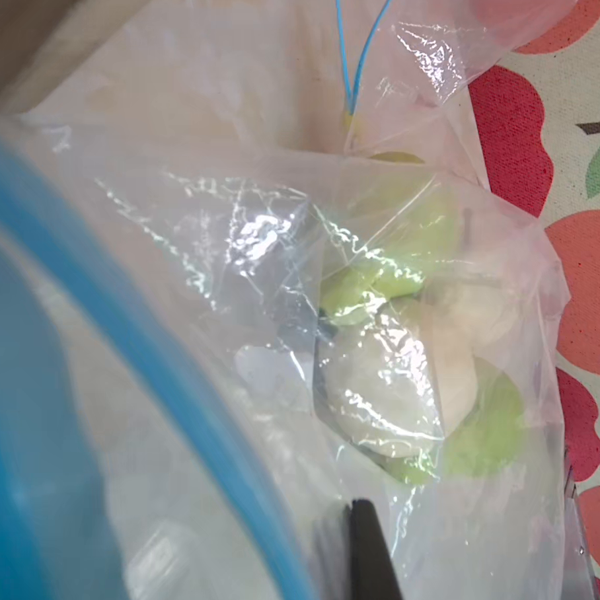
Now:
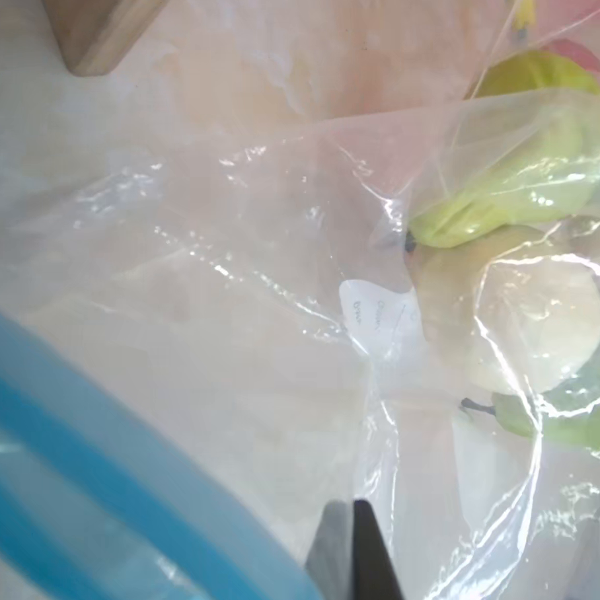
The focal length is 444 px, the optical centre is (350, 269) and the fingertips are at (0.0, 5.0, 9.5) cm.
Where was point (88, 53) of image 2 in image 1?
[4, 91]
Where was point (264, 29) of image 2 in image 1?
[211, 58]
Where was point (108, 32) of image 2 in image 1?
[29, 71]
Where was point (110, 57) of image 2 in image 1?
[31, 95]
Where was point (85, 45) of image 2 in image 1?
[1, 83]
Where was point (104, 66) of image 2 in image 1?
[24, 104]
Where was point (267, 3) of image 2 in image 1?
[214, 30]
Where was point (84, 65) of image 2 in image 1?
out of view
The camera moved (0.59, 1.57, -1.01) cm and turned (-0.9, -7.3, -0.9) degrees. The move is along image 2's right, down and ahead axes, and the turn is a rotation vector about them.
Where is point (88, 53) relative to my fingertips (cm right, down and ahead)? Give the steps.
Same point in image 1: (4, 91)
Lens distortion: small, but non-square pixels can throw off triangulation
Depth by eye: about 14.1 cm
Right of the camera: about -8.3 cm
Down from the camera: about -6.5 cm
From the fingertips = (right, down, depth) - fingertips = (-8.3, -6.5, 14.1) - (0.0, 5.0, 9.5) = (-8.3, -11.5, 4.6) cm
Between the fingers? no
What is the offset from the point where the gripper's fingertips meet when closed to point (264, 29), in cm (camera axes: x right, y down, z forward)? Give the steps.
Same point in image 1: (211, 58)
Lens distortion: small, but non-square pixels can throw off triangulation
Depth by eye: about 20.9 cm
Right of the camera: about -4.0 cm
Down from the camera: about -10.6 cm
From the fingertips = (right, down, depth) - fingertips = (-4.0, -10.6, 20.9) - (0.0, 5.0, 9.5) = (-4.0, -15.6, 11.4) cm
Between the fingers? no
